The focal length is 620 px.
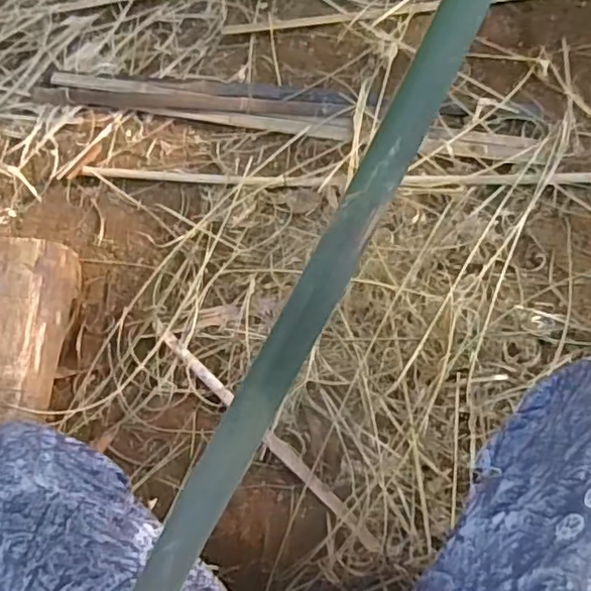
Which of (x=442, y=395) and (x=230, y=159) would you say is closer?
(x=442, y=395)

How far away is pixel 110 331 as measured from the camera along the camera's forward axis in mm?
953

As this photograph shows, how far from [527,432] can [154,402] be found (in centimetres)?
52.8

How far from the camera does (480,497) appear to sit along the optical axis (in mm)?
579

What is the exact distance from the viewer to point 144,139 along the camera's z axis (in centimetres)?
107.9

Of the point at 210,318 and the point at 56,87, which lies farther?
the point at 56,87

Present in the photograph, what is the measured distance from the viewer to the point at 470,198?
98.7 cm

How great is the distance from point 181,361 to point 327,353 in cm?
21.5

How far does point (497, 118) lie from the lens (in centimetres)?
103.0

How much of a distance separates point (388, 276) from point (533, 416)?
0.355 meters

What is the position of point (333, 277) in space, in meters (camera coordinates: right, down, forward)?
(0.026, -0.012, 0.422)

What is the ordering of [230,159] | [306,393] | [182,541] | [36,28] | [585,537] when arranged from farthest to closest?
[36,28] → [230,159] → [306,393] → [585,537] → [182,541]

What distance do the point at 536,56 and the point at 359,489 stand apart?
81.2 centimetres

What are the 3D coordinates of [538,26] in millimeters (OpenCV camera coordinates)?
(450, -498, 1131)

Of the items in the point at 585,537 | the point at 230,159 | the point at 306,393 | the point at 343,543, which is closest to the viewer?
the point at 585,537

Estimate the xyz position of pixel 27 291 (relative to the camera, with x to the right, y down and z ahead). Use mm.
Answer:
(-368, -5, 858)

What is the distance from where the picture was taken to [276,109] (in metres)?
1.078

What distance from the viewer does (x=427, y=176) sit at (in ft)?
3.311

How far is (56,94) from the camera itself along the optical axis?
1.109 metres

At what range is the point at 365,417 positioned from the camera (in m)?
0.855

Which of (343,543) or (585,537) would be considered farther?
(343,543)

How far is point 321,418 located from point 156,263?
362 millimetres

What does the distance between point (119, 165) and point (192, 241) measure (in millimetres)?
207
